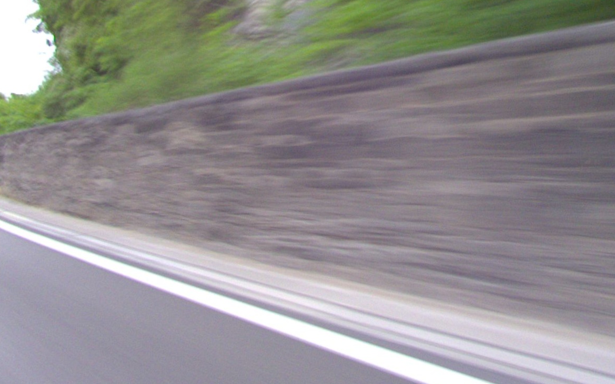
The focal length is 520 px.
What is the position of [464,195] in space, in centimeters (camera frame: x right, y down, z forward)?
(154, 4, 503)

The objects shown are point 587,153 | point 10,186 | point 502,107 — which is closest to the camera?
point 587,153

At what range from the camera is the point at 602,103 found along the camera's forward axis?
4.08 meters

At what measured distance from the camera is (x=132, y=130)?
36.9 feet

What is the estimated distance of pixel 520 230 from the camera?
4.59 meters

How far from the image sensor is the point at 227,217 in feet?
27.1

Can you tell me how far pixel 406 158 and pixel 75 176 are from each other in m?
11.2

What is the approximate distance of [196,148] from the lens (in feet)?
30.1

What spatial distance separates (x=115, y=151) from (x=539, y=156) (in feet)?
32.1

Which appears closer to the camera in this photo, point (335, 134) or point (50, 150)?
point (335, 134)

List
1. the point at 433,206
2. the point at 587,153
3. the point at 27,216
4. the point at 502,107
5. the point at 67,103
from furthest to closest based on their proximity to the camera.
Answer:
the point at 67,103
the point at 27,216
the point at 433,206
the point at 502,107
the point at 587,153

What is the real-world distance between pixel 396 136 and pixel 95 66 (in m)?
29.8

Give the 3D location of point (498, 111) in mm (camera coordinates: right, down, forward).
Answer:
(1826, -749, 4822)

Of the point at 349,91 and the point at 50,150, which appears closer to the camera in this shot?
the point at 349,91

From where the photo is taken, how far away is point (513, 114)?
15.4ft

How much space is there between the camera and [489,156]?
15.9ft

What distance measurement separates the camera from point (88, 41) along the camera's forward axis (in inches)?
1298

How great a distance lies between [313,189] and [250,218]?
1355mm

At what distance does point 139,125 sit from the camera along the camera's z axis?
1095 centimetres

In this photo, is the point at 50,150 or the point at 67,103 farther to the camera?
the point at 67,103

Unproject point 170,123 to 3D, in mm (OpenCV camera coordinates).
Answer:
(-2484, -1238, 9845)

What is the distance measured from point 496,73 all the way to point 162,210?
703 cm

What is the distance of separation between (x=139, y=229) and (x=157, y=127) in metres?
2.11
